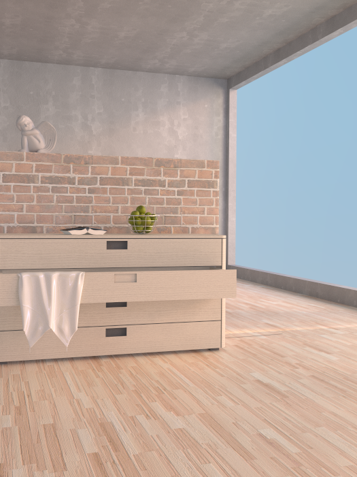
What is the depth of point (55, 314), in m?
2.66
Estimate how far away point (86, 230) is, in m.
3.11
